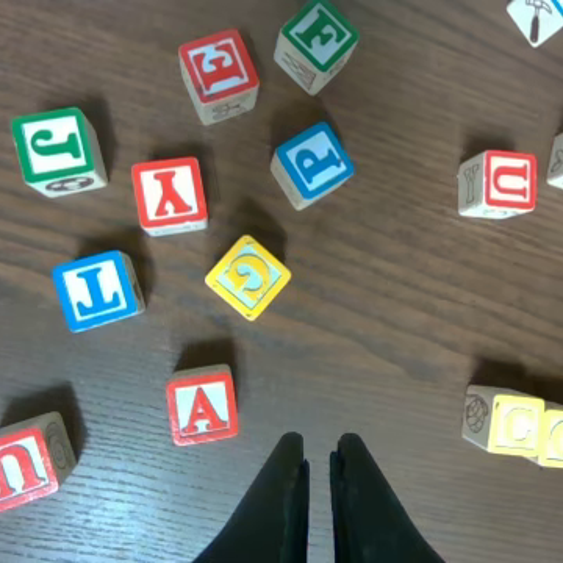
[request] Which of the block located at 60,158 or the yellow cube located at 247,279 could be slid right, as the camera sees it, without getting any closer to the other?
[reply] the yellow cube
[request] Between the yellow cube located at 247,279 and the block located at 60,158, which has the larger pixel column number, counting from the image's left edge: the yellow cube located at 247,279 or the block located at 60,158?
[reply] the yellow cube
